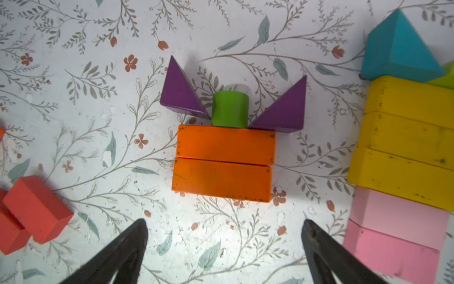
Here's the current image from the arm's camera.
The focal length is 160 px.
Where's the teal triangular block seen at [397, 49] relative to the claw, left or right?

right

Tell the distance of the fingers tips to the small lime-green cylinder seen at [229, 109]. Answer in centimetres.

8.9 centimetres

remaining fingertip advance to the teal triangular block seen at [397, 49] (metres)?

0.074 metres

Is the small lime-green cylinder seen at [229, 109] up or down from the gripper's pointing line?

up

